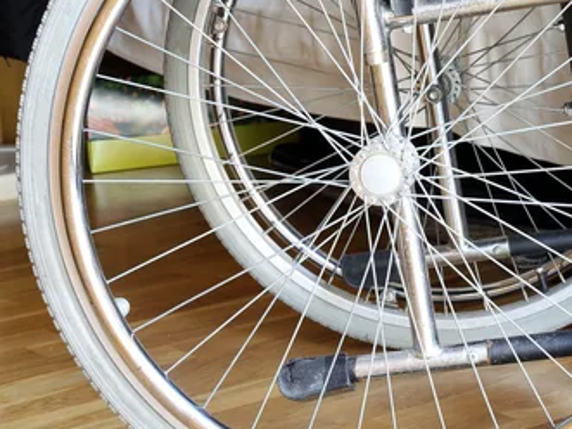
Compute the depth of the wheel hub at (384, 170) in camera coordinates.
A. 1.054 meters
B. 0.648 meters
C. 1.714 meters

C.

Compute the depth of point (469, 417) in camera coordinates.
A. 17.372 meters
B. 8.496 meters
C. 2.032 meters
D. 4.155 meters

C.

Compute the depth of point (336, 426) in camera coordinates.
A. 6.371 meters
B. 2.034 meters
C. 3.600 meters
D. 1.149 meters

B.

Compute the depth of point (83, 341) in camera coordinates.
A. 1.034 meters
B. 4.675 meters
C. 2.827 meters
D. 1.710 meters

D.

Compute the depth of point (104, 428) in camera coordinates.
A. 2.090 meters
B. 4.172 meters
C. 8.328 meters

A.

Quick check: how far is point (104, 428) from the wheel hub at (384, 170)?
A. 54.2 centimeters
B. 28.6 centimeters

A.

